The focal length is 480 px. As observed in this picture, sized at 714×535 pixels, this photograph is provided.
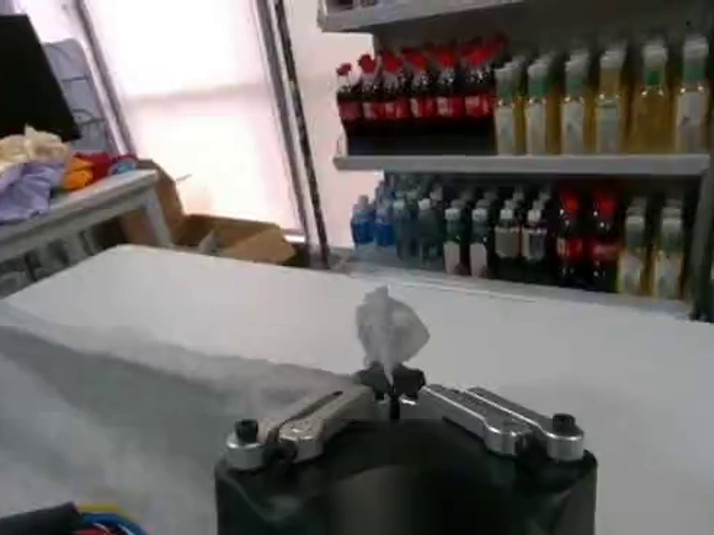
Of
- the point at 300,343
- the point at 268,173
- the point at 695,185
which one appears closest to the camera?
the point at 300,343

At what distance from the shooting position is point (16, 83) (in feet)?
4.213

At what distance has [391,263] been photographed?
1420 millimetres

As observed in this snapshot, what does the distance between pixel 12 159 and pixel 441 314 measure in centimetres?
115.0

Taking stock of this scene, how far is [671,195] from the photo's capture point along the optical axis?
1107mm

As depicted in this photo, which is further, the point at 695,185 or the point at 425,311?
the point at 695,185

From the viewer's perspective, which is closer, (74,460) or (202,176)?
(74,460)

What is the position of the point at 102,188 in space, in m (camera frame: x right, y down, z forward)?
(-0.618, -0.192, 1.196)

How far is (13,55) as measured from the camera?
1274 millimetres

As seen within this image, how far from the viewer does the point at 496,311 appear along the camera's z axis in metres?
0.427

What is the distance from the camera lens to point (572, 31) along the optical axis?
1.226 m

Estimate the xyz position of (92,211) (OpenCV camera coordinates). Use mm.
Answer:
(-625, -132, 1163)

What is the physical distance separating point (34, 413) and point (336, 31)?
3.851 ft

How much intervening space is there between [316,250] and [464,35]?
129.2cm

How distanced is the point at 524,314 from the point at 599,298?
0.793 meters

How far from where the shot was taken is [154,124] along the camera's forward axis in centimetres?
267.8

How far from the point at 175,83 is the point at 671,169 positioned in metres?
2.283

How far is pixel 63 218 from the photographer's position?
3.624 ft

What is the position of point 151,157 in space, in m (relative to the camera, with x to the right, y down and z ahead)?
(-1.172, -0.627, 2.813)

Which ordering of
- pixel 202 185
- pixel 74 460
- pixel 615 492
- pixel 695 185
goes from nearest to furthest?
pixel 615 492 → pixel 74 460 → pixel 695 185 → pixel 202 185

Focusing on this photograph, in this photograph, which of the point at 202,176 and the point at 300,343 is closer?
the point at 300,343

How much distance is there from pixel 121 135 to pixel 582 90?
2.675 metres

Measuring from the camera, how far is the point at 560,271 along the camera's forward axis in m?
1.160
